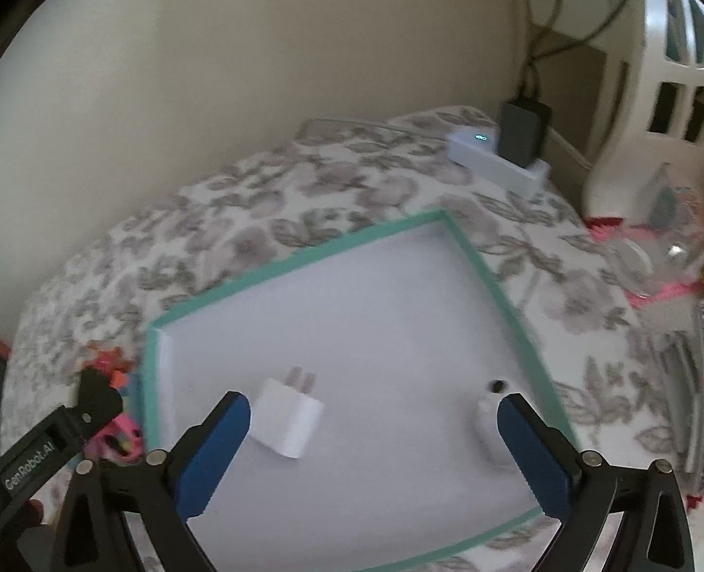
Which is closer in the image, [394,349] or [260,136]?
[394,349]

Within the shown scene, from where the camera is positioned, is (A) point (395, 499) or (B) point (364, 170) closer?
(A) point (395, 499)

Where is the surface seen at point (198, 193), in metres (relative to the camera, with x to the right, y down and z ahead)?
(-0.231, -0.141, 0.394)

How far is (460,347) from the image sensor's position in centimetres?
19.6

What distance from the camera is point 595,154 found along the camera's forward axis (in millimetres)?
251

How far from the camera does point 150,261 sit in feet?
1.108

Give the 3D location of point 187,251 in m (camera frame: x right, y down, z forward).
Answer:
(-0.199, -0.044, 0.323)

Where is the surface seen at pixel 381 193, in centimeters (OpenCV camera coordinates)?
(2.9, -9.6, 30.0)

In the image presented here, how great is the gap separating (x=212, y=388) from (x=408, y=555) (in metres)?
0.194

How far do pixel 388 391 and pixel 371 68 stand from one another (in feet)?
1.412

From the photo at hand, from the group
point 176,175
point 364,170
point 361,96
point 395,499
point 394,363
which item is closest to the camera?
point 395,499

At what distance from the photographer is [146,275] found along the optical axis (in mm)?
324

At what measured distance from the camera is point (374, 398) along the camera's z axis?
19.0 cm

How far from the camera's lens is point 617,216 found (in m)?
0.228

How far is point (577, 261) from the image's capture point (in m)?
0.211

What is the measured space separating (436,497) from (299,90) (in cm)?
49.9

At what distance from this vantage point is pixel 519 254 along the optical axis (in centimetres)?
22.8

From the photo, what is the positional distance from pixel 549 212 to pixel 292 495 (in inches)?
13.15

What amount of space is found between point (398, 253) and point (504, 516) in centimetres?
21.6

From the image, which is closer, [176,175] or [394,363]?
[394,363]

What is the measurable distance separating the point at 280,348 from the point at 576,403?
0.226m

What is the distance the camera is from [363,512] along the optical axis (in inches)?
5.87

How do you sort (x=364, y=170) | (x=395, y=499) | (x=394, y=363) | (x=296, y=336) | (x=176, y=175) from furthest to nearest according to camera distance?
(x=176, y=175) > (x=364, y=170) > (x=296, y=336) > (x=394, y=363) > (x=395, y=499)
